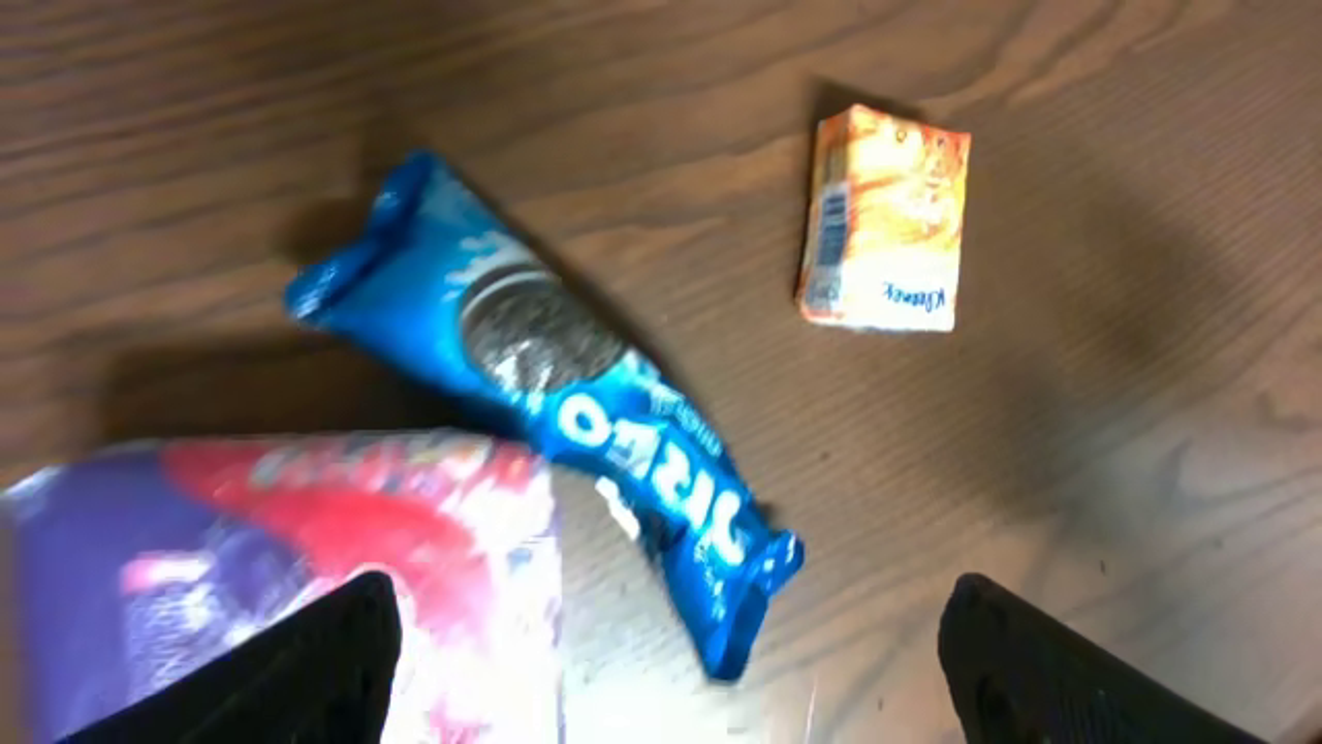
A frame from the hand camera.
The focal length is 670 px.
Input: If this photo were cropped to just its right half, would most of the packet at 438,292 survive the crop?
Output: no
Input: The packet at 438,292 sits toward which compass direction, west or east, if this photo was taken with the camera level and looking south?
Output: east
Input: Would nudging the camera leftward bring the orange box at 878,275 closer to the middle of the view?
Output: no
